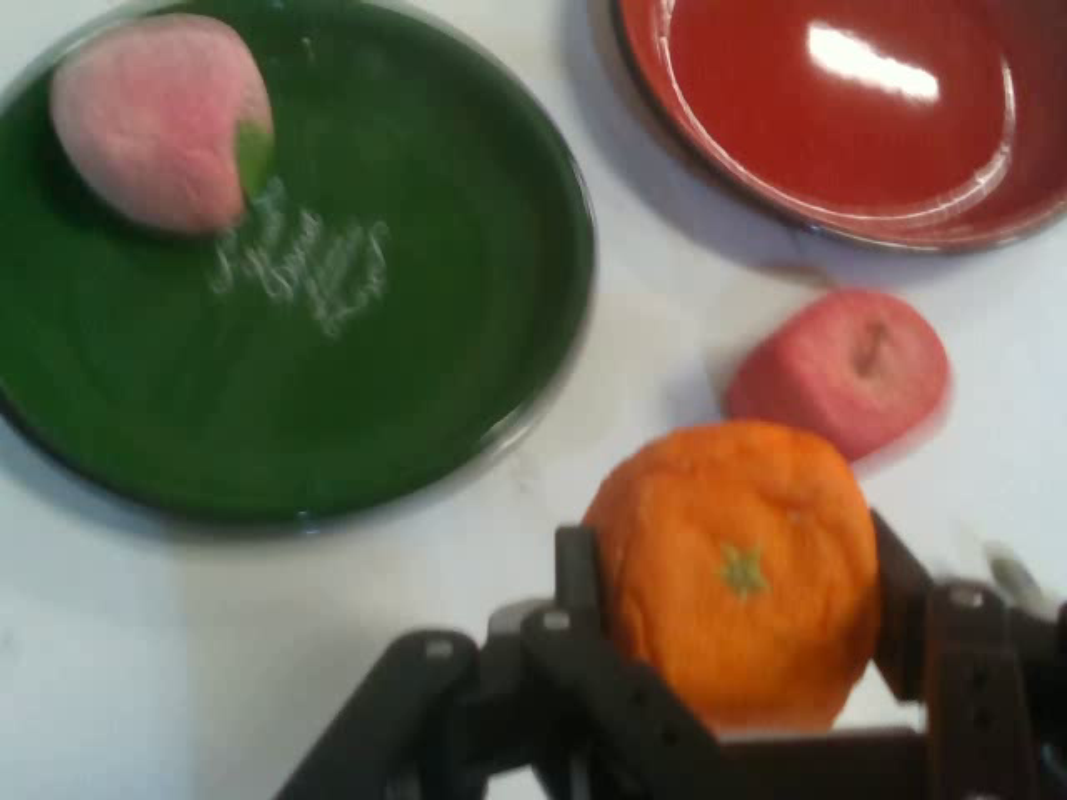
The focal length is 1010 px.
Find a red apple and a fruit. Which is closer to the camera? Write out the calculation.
Red apple: at (854, 370), depth ~ 34.5 cm
Fruit: at (736, 529), depth ~ 15.5 cm
Compare the depths: 15.5 < 34.5
Answer: fruit
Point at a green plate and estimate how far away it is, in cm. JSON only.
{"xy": [217, 384], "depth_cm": 36.3}
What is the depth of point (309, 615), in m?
0.34
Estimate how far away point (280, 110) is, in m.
0.40
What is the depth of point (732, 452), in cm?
16.5
